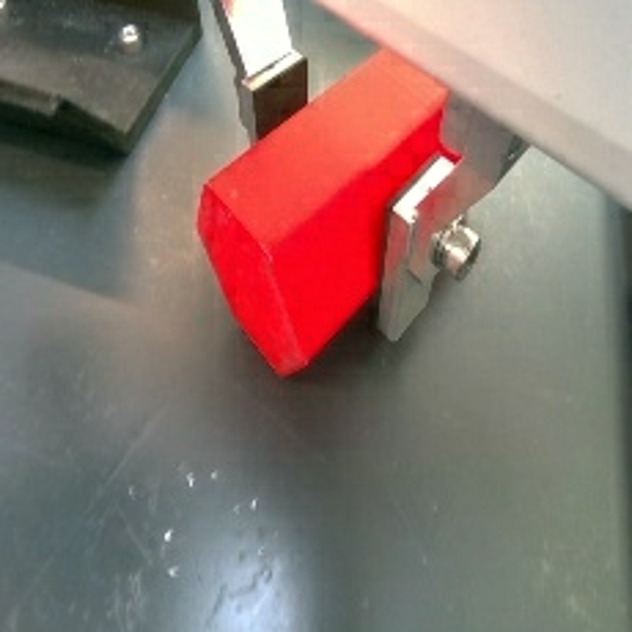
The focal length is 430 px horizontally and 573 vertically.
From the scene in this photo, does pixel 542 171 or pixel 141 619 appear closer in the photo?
pixel 141 619

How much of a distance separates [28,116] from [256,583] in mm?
162

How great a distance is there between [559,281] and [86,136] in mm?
189

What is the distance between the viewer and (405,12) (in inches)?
2.83

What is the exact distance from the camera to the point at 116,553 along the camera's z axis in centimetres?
11.6

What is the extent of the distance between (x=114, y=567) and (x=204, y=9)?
220 millimetres

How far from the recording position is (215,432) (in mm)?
132

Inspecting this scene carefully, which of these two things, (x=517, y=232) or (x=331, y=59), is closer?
(x=517, y=232)

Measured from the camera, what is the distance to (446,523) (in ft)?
0.394

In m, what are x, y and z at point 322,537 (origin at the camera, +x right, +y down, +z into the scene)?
(0.002, 0.046, 0.118)

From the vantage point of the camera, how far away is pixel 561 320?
15.1 cm

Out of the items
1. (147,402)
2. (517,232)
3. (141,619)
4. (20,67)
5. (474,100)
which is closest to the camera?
(474,100)

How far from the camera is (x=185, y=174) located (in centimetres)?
18.2

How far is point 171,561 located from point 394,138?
111mm

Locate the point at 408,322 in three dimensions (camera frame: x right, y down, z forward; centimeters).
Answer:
(3.1, 0.2, 14.3)

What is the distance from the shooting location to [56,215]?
0.170 m

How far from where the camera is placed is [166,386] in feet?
0.454

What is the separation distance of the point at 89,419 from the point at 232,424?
0.045 metres

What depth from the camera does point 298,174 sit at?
0.404ft

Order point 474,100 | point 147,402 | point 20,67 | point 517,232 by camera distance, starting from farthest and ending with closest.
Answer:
point 20,67 > point 517,232 > point 147,402 > point 474,100

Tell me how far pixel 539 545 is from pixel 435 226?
0.240 ft

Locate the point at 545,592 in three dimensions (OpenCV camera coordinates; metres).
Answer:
(0.061, 0.055, 0.112)

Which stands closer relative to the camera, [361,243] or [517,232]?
[361,243]
